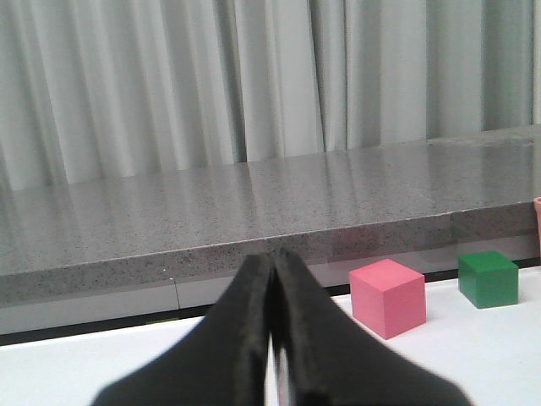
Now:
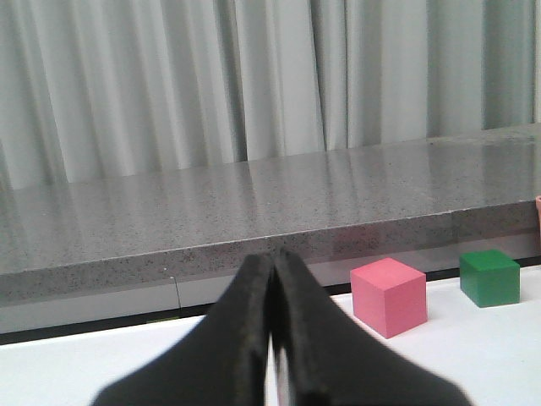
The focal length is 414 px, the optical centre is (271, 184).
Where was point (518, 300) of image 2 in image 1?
[517, 301]
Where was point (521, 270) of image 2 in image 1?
[520, 271]
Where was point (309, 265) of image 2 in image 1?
[309, 266]
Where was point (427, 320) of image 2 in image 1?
[425, 321]
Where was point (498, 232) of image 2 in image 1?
[496, 233]
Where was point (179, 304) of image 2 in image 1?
[179, 305]
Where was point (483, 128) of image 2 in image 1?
[483, 129]
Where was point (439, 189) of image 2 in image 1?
[438, 191]
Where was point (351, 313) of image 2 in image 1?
[350, 313]
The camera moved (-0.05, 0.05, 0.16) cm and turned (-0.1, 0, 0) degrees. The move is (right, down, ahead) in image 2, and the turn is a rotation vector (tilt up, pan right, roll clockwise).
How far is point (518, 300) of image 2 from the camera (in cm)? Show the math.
Same point in image 1: (517, 301)
Lens distortion: small
Corrected for the turn = (517, 301) rotated by (0.1, 0, 0) degrees = (517, 300)
Shift in x = 517 - 518 = -1 px, too small to triangulate
Depth ≈ 49.7 cm
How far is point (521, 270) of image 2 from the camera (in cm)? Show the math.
Same point in image 1: (520, 271)
Lens distortion: small
Corrected for the turn = (520, 271) rotated by (0.1, 0, 0) degrees = (520, 270)
Shift in x = 520 - 521 = -1 px, too small to triangulate
Depth ≈ 57.2 cm
